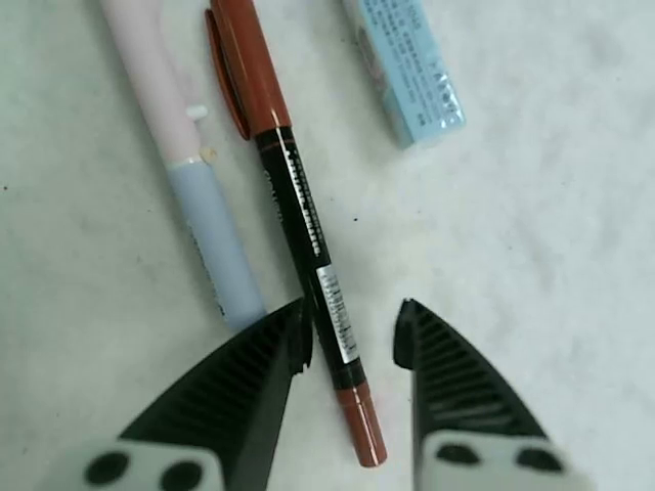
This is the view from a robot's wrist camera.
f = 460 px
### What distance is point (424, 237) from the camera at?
15.4 centimeters or so.

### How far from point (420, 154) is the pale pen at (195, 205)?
Estimated: 7.3 centimeters.

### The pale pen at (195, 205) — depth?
It's roughly 13.7 centimeters from the lens.

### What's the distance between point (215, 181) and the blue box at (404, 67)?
Straight line: 6.6 centimeters.

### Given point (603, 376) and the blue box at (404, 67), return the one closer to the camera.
That's the blue box at (404, 67).

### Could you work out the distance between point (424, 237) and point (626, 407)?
About 9.2 centimeters.

